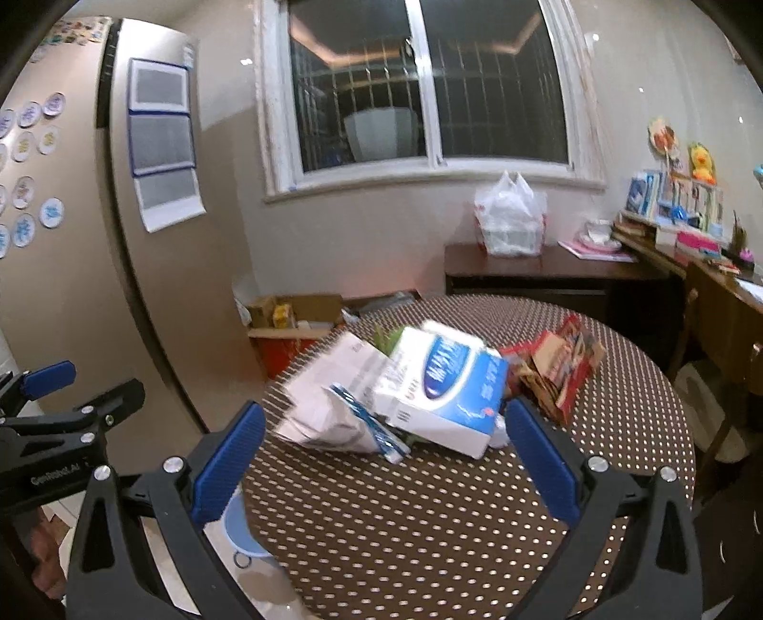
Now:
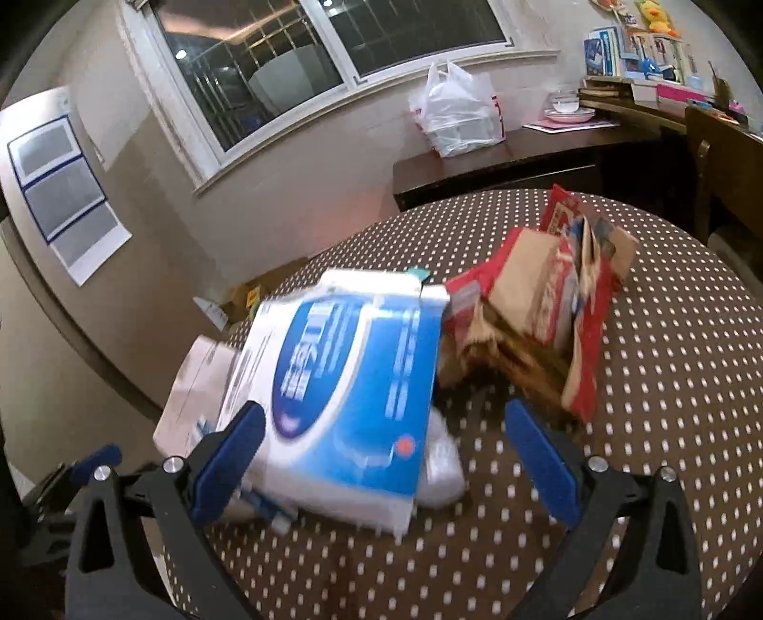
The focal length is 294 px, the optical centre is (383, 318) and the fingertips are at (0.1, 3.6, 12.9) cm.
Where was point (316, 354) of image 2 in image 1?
[448, 362]
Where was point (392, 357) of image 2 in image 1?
[486, 373]
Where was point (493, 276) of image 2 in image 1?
[534, 349]
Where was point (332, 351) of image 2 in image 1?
[457, 363]
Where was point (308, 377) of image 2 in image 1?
[445, 372]
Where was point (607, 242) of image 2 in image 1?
[590, 348]
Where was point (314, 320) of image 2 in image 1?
[445, 346]
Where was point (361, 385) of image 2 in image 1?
[471, 381]
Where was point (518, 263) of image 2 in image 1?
[545, 347]
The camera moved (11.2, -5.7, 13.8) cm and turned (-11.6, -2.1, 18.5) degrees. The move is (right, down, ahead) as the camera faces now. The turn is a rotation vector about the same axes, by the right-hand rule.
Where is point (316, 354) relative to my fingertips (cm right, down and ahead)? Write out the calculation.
Same point in image 1: (448, 362)
Lens distortion: small
Corrected for the turn = (448, 362) rotated by (11.6, 2.1, -18.5) degrees = (460, 279)
Disparity in x = 460 - 316 = 144 px
Pixels from centre = 460 - 383 = 77 px
Depth = (focal length * move right - pixels from centre * move ahead) / disparity = (294 * 11.2 - 77 * 13.8) / 144 = (3292.8 - 1062.6) / 144 = 2230.2 / 144 = 15.5 cm
Right of the camera = (x - centre x) * depth / focal length = (316 - 383) * 15.5 / 294 = -3.5 cm
Down from the camera = (y - centre y) * depth / focal length = (354 - 318) * 15.5 / 294 = 1.9 cm
Offset = (right, down, depth) - fingertips = (-3.5, 1.9, 15.5) - (0.1, 3.6, 12.9) = (-3.6, -1.7, 2.6) cm
Would closing now pinch that exact spot? no
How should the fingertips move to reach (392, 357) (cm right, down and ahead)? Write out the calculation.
Same point in image 1: (486, 373)
Lens distortion: too large to triangulate
Depth: about 14.0 cm
Right of the camera = (x - centre x) * depth / focal length = (392 - 383) * 14.0 / 294 = 0.4 cm
Down from the camera = (y - centre y) * depth / focal length = (357 - 318) * 14.0 / 294 = 1.9 cm
Offset = (right, down, depth) - fingertips = (0.4, 1.9, 14.0) - (0.1, 3.6, 12.9) = (0.3, -1.7, 1.1) cm
Would closing now pinch that exact spot? no
